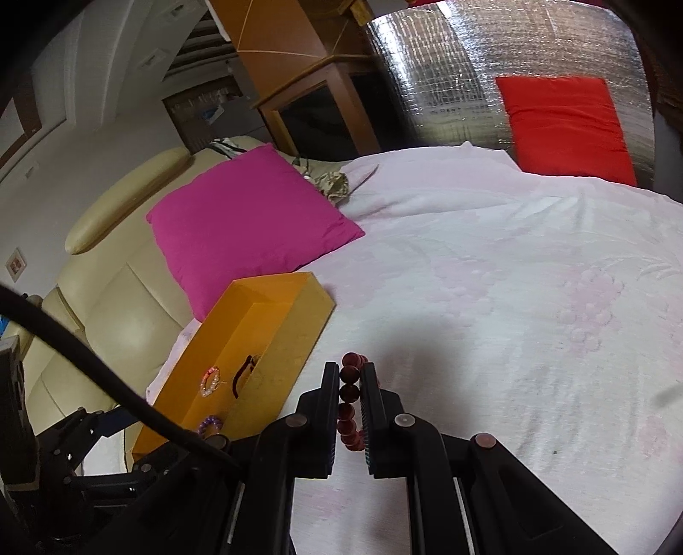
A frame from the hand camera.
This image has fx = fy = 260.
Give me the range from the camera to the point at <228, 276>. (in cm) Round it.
45 cm
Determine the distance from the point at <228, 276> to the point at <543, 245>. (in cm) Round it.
52 cm
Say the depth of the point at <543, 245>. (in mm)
287 mm
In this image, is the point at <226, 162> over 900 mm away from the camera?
no
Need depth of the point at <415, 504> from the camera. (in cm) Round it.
5 cm
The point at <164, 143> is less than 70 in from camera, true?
no
